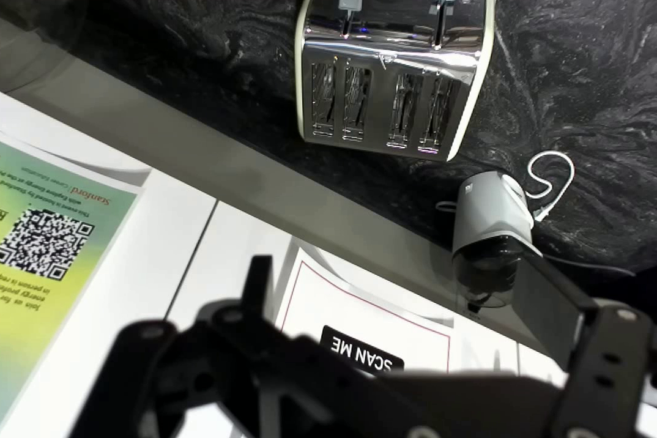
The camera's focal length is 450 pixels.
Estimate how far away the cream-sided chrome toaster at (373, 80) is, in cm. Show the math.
Real size ≈ 26.9 cm
Edges: (296, 80), (482, 80)
Apparent size = 482 − 296 = 186 px
Distance from the camera = focal length × real size / apparent size = 450 × 26.9 / 186 = 65.1 cm
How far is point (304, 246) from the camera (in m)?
0.466
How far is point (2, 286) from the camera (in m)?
0.334
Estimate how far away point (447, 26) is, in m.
0.611
